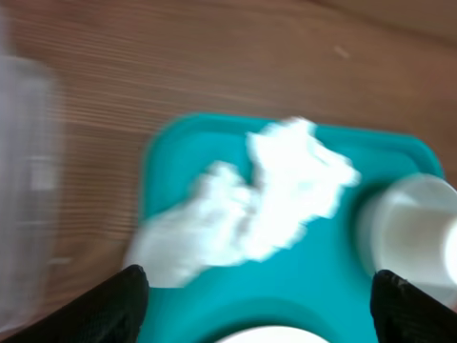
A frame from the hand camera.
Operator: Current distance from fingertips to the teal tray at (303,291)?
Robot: 20.8 cm.
